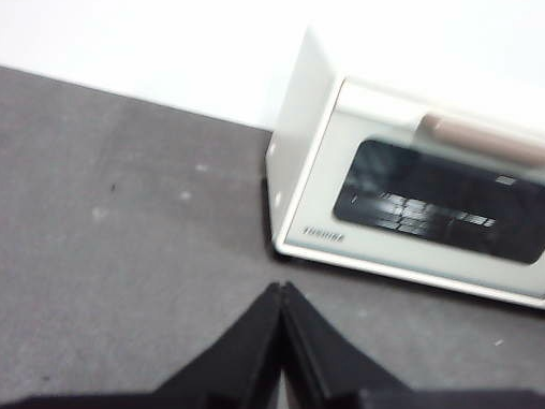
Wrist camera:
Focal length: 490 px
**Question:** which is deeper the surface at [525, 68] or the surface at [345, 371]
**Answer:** surface at [525, 68]

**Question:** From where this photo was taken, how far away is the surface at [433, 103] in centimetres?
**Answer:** 38.9

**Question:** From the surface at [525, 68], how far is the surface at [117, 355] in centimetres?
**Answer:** 71.6

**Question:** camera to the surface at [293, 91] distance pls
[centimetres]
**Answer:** 54.2

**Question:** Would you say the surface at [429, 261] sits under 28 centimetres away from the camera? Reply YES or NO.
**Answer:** NO

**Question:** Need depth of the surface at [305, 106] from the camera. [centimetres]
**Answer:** 46.4

